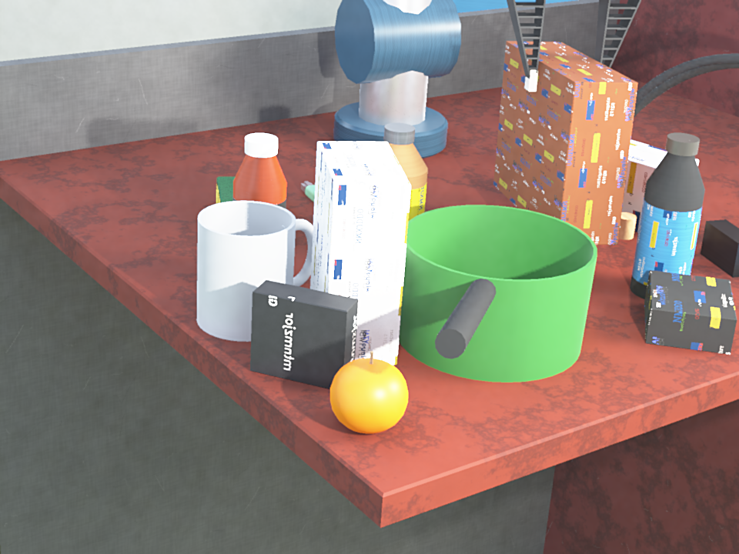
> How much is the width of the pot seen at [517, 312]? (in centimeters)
Approximately 15.9 centimetres.
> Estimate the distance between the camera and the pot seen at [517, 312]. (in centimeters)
Approximately 110.1 centimetres.
